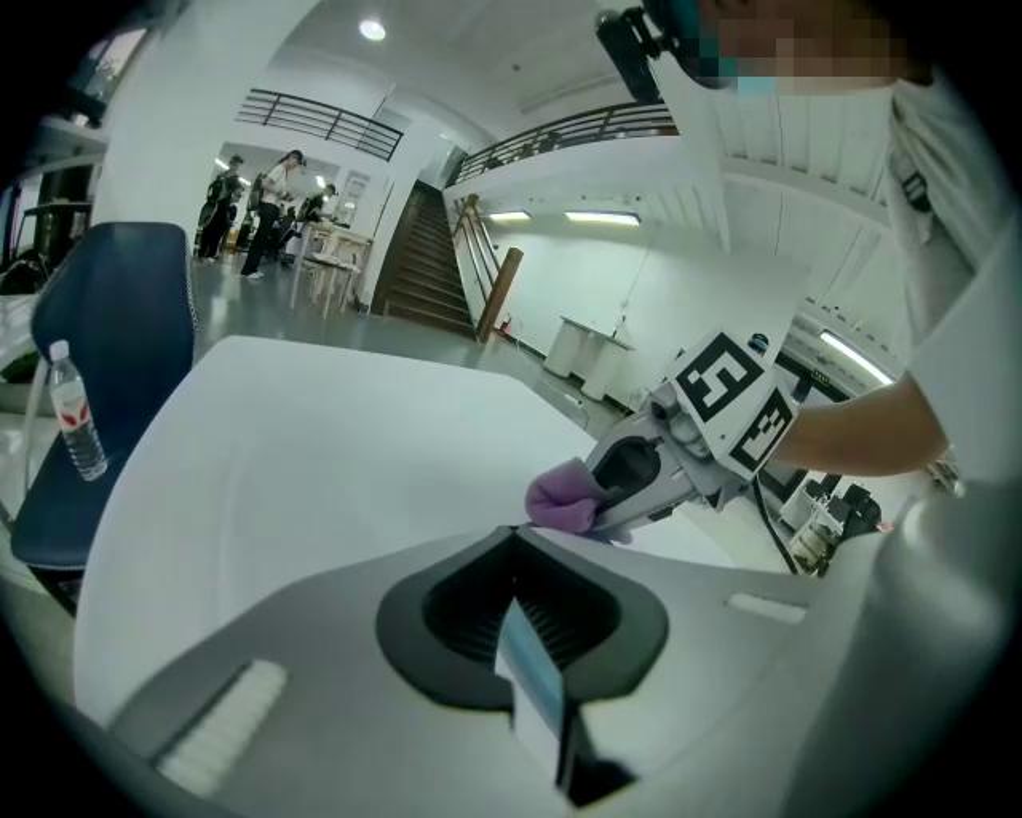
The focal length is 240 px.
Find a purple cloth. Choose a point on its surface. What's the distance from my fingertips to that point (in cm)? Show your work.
Where the fingertips would meet: at (526, 518), depth ≈ 11.0 cm
Purple cloth: at (562, 499), depth ≈ 19.1 cm
Ahead = object depth − fingertip depth = 19.1 − 11.0 = 8.1 cm
Right of the fingertips ≈ 3.6 cm
Down from the fingertips ≈ 2.3 cm
Total distance = √(ahead² + right² + down²) = √(8.1² + 3.6² + 2.3²) = 9.2 cm
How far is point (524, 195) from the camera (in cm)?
321.9
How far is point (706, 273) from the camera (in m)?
2.092
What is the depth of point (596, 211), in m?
2.452
